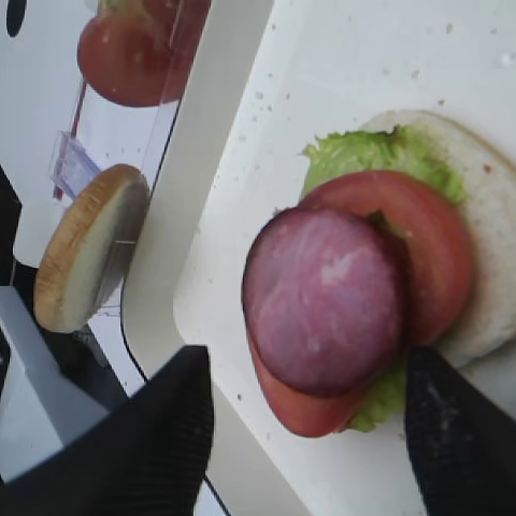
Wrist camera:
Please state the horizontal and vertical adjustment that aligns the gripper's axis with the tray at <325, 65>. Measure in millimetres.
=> Right by 7 millimetres, then up by 63 millimetres
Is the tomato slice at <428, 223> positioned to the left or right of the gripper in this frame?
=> Right
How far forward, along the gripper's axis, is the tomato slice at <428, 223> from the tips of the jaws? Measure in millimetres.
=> About 26 millimetres
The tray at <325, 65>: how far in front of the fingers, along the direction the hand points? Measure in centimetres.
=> About 11.8 centimetres
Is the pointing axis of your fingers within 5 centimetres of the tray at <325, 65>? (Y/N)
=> N
